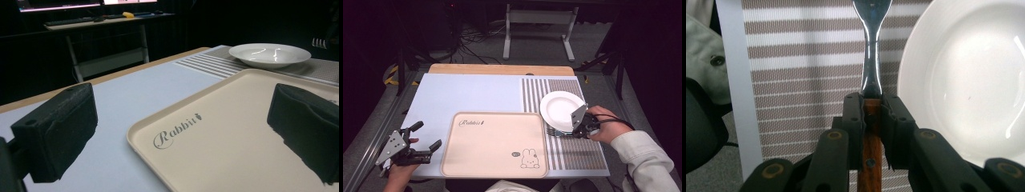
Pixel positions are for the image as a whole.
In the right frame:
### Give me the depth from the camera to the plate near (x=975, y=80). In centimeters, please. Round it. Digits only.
19

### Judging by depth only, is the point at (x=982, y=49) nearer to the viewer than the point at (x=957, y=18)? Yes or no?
no

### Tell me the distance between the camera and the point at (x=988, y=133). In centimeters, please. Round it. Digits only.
19

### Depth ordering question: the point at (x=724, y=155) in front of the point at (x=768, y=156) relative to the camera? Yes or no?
no

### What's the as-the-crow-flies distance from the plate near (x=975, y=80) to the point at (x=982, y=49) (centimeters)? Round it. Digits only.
3

